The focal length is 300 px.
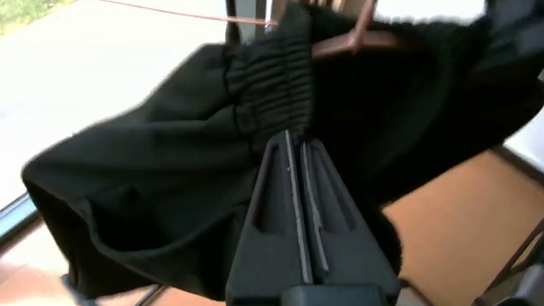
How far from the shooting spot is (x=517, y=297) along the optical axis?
352 millimetres

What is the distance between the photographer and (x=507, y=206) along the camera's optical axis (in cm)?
132.9

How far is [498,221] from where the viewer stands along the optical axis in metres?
1.30

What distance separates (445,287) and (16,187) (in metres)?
1.76

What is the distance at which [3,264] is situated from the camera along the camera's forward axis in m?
1.13

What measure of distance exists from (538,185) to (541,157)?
5.52 inches

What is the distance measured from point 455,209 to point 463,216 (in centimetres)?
4.2

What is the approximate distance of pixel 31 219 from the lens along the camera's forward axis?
1.19 metres

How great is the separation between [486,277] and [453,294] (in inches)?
6.46

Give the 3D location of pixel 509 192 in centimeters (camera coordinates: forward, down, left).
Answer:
(135.8, 18.2, -109.4)

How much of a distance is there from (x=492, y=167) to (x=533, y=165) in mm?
152

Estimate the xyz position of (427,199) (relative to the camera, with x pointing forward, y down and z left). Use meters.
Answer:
(1.321, 0.210, -0.693)

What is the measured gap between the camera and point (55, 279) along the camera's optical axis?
1107mm

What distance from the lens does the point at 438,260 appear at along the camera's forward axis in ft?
3.97

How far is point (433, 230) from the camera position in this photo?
126.2 centimetres

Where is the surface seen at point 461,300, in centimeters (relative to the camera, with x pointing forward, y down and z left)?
(114.9, 58.0, -74.3)

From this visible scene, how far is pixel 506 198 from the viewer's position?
134.4 cm

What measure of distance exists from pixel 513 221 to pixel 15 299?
2.03m
